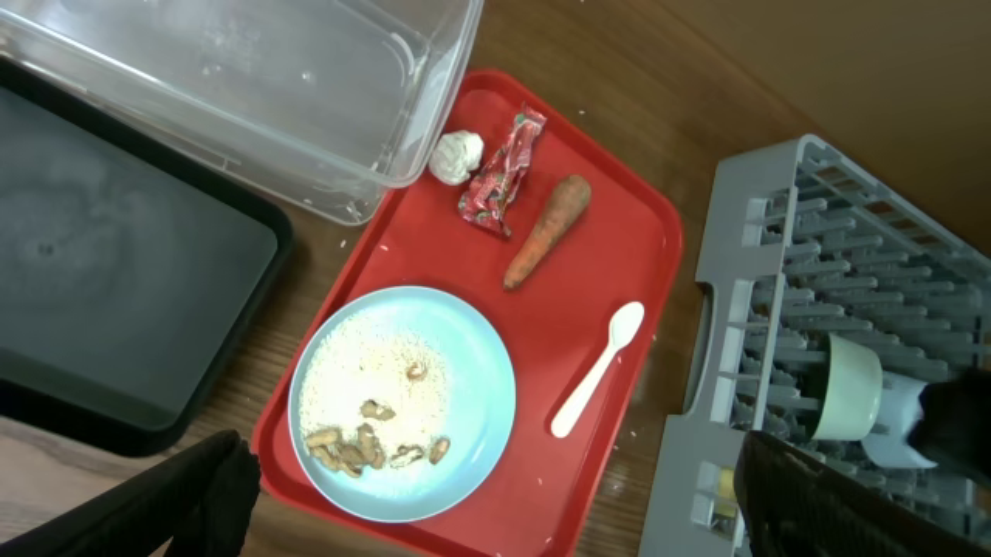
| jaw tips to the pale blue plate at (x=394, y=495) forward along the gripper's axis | 210 mm |
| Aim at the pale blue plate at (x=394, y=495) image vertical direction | down |
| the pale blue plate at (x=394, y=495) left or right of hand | left |
